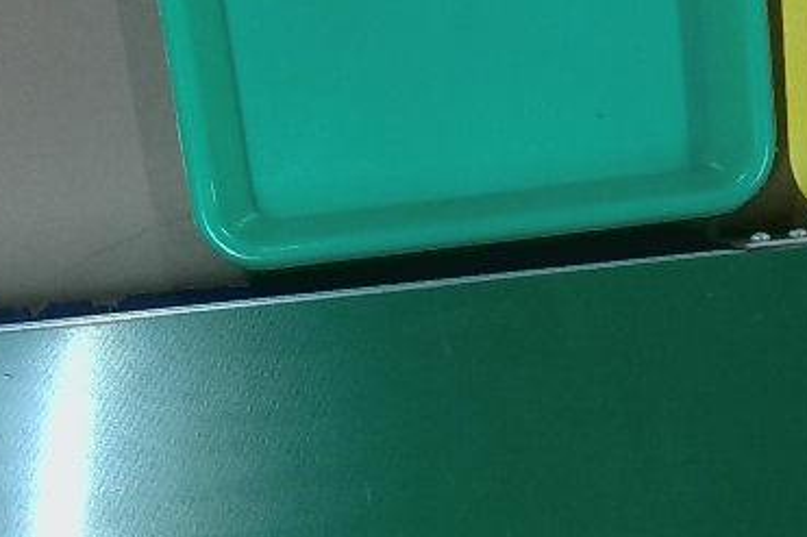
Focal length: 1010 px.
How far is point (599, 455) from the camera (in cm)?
41.1
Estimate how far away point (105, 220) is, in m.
0.466
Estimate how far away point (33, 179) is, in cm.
46.3
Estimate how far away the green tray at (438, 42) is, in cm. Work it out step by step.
Actual size ≈ 25.2 cm
Edge pixels: (170, 57), (766, 13)
Size in pixels = √((766 − 170)² + (57 − 13)²) = 598 px
Depth = focal length × actual size / size in pixels = 1010 × 25.2 / 598 = 42.6 cm
